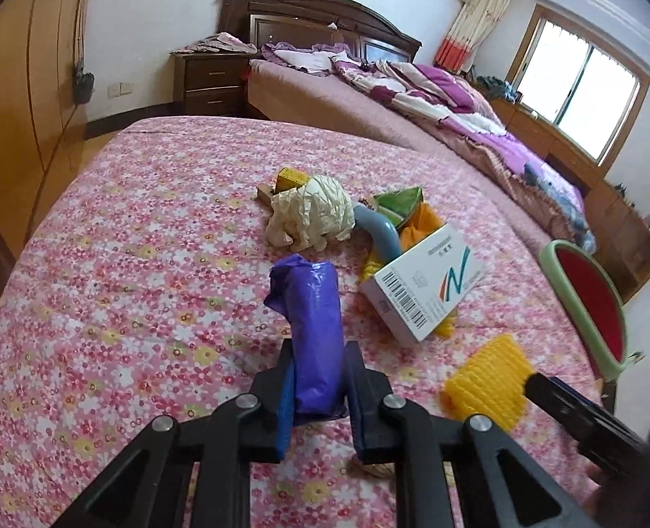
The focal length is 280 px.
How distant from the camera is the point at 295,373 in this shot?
96 mm

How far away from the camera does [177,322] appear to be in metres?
0.14

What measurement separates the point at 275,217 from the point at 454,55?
145.57 inches

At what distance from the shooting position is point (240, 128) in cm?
33.3

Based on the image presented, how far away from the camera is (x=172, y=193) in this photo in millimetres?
218

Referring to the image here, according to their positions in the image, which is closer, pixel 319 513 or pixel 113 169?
pixel 319 513

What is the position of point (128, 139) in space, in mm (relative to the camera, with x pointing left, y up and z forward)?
(249, 161, 269)

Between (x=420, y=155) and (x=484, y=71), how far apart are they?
3542mm

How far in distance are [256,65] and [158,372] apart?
69.68 inches

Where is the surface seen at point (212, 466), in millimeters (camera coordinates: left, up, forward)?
(25, -44, 47)

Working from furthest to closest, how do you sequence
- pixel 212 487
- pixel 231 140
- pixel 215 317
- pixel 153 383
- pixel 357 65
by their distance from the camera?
1. pixel 357 65
2. pixel 231 140
3. pixel 215 317
4. pixel 153 383
5. pixel 212 487

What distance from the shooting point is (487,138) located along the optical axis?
118.5cm

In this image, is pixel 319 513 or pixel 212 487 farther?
pixel 319 513

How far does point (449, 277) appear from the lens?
17.6 centimetres

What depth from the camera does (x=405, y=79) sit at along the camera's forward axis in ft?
4.76

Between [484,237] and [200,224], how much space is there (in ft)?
1.01

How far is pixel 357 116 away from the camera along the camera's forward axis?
95.8cm

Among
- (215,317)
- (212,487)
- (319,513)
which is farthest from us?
(215,317)

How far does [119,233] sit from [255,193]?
0.410 feet

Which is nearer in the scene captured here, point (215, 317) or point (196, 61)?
point (215, 317)

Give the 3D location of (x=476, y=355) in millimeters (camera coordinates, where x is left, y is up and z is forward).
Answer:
(-104, -62, 166)

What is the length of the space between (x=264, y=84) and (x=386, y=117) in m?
0.77

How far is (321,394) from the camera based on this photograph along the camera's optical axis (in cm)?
9.0
